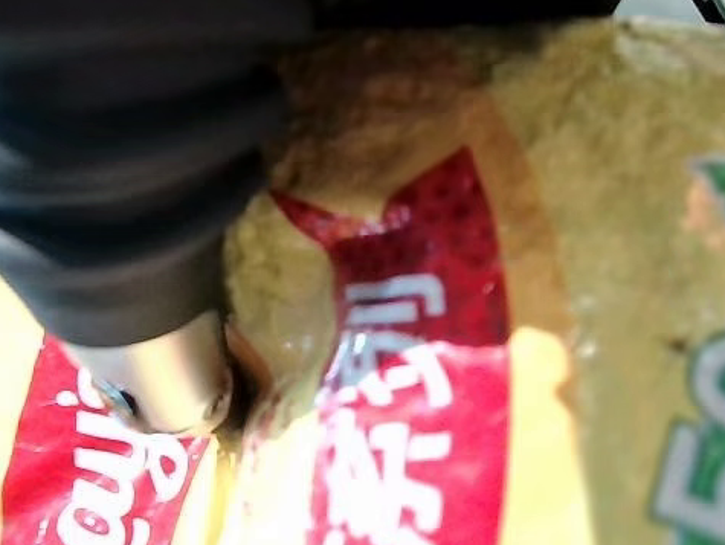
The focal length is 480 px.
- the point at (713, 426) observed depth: 4.9 cm.
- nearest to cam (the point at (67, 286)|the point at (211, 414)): The point at (67, 286).
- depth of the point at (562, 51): 7.7 cm.
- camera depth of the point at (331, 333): 7.8 cm.
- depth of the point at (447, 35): 8.3 cm.
